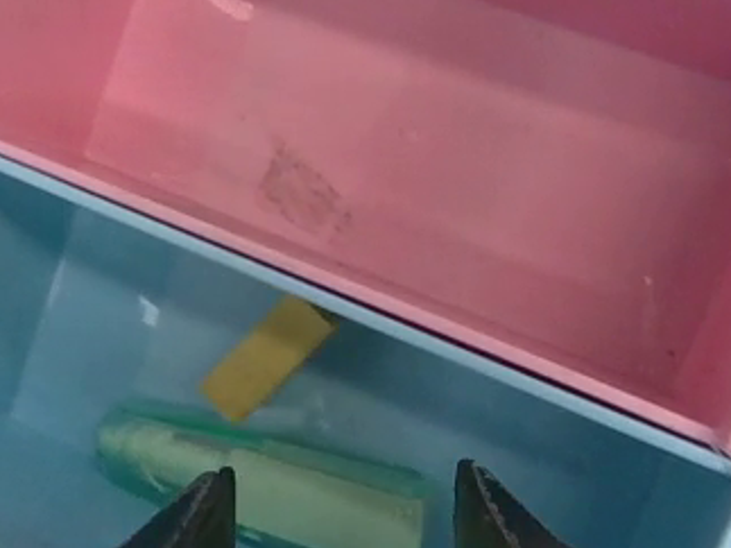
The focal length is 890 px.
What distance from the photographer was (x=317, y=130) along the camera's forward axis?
0.732 feet

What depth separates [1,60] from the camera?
0.651 feet

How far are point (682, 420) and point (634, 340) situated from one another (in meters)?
0.070

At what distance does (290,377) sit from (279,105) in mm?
67

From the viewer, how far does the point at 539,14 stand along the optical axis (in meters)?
0.209

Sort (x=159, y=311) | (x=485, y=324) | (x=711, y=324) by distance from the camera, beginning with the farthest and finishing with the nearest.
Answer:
1. (x=159, y=311)
2. (x=485, y=324)
3. (x=711, y=324)

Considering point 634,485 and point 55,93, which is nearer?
point 634,485

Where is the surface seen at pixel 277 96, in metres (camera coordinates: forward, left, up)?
(0.226, 0.022, 0.043)

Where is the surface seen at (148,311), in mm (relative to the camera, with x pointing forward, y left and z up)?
(229, 56, -10)

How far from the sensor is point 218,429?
21.9 cm

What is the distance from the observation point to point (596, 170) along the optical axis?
20.6cm

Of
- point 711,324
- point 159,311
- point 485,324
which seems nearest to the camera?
point 711,324

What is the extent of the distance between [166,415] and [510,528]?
5.30 inches

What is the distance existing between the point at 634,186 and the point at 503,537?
0.118m

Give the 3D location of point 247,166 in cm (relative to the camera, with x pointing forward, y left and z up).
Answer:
(22.7, 3.0, 2.6)

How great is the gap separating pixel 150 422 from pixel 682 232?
5.30 inches

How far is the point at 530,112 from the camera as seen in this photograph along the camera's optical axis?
0.211 m

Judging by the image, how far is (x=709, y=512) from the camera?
142mm

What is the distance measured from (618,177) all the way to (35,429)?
0.162m

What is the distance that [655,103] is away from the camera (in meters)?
0.204

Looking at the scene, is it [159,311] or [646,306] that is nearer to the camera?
[646,306]

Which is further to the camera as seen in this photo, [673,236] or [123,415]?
[123,415]

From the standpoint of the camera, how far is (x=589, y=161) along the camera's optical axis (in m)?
0.207
